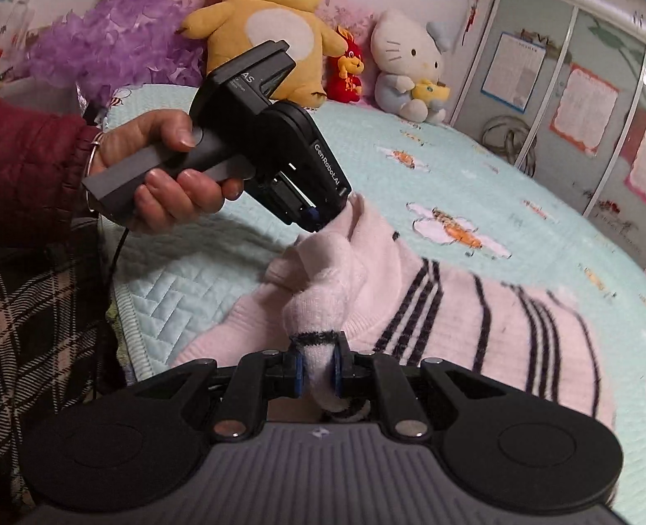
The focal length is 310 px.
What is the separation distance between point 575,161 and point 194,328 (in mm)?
2584

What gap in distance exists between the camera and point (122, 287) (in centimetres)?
20.4

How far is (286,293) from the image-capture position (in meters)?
0.20

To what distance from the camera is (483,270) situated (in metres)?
0.39

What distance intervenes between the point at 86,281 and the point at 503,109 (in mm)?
2734

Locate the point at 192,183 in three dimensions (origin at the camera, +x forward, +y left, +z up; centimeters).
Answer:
(18.0, 8.3, 5.1)

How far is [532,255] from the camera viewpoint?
19.27 inches

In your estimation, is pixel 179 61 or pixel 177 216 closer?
pixel 177 216

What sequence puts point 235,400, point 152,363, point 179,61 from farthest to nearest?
1. point 179,61
2. point 152,363
3. point 235,400

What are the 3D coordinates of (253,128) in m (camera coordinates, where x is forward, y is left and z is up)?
(0.186, 0.046, 0.089)

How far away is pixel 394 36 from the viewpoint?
1112 millimetres

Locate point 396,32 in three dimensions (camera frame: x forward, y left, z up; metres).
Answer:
(1.107, -0.341, 1.067)

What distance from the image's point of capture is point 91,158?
0.16m

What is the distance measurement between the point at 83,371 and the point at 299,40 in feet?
3.29

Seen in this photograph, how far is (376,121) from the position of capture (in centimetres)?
102.2

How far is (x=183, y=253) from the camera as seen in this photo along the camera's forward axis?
0.827 ft

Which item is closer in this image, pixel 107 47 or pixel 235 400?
pixel 235 400

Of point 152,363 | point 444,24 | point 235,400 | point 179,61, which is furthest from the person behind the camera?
point 444,24

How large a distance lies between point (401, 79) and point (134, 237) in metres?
1.40

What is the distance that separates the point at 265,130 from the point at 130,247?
0.16 metres

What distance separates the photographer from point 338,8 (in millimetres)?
1042

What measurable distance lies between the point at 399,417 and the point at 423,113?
4.957 feet

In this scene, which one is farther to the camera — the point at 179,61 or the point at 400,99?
the point at 400,99
